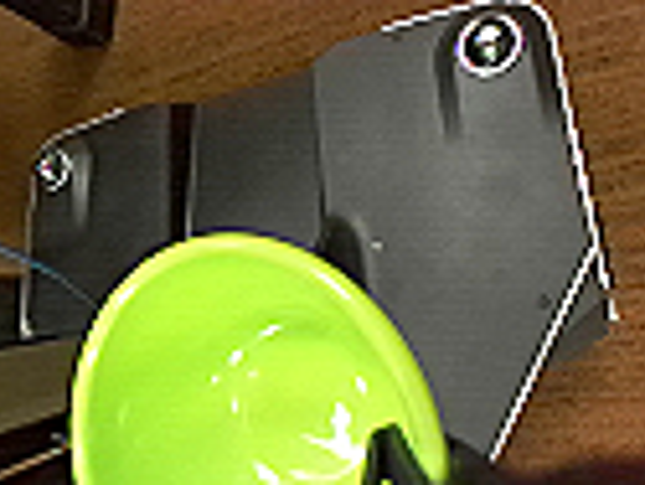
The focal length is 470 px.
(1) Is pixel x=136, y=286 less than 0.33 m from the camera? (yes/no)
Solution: yes
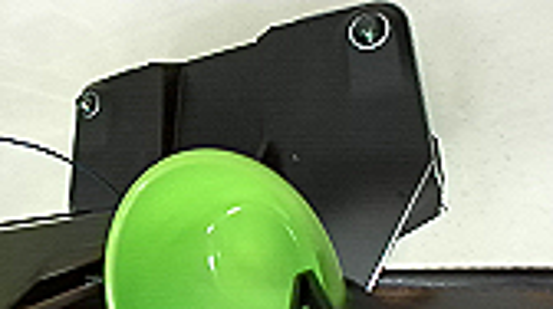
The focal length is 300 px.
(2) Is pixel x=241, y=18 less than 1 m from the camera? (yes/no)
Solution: yes
